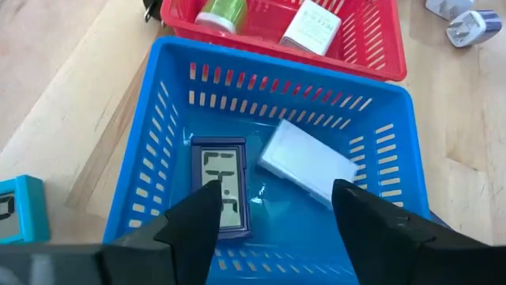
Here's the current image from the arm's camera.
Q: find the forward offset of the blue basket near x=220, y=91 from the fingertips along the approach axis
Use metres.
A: about 0.068 m
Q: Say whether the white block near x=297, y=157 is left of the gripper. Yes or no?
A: no
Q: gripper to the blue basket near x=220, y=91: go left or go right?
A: left
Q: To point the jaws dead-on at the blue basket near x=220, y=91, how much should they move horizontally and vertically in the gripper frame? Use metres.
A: 0.033 m left / 0.032 m up
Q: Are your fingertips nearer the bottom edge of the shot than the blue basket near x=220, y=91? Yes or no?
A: yes
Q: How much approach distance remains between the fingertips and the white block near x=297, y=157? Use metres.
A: about 0.058 m
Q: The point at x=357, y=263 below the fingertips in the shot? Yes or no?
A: yes
